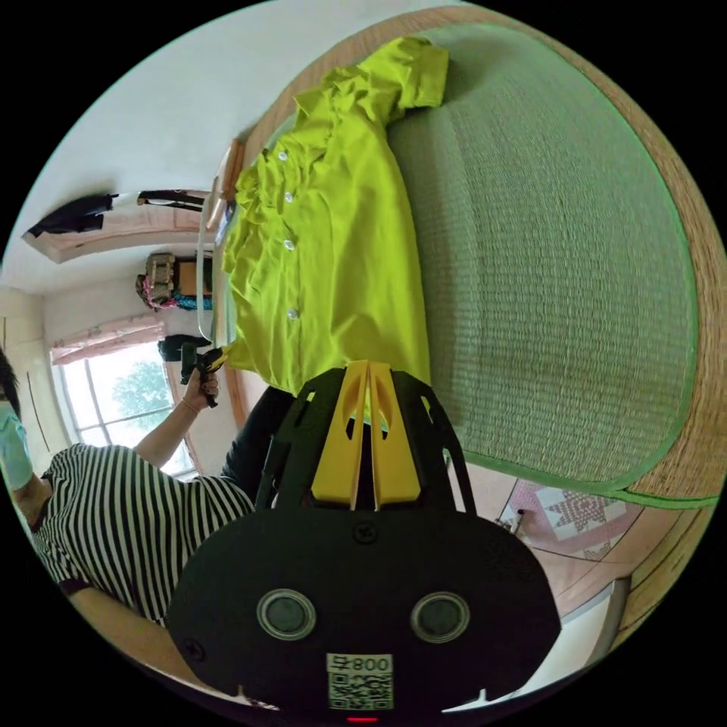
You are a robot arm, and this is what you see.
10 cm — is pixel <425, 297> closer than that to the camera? nope
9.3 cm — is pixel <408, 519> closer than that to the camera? yep
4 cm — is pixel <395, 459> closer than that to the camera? nope
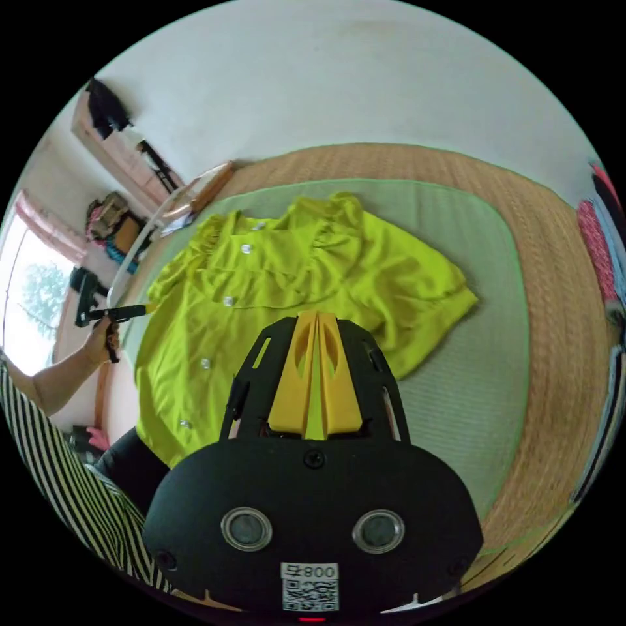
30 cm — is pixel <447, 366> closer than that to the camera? yep
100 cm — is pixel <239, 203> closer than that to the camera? yep
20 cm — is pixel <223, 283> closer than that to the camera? nope
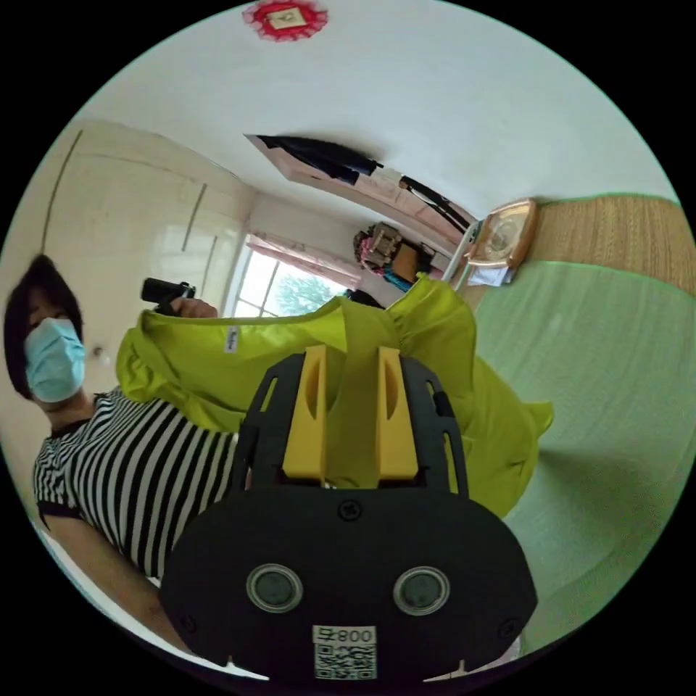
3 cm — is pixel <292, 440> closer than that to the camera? nope
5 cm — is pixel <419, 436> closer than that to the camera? nope
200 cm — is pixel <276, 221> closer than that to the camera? nope
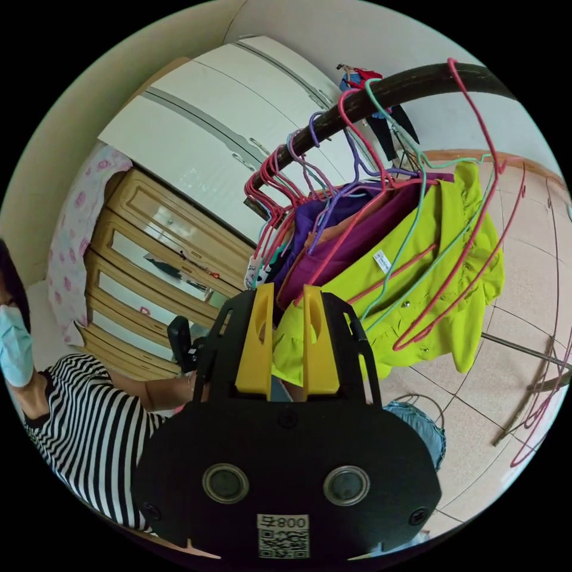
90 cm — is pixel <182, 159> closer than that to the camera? nope
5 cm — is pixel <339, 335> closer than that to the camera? nope
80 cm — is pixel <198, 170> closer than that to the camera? nope
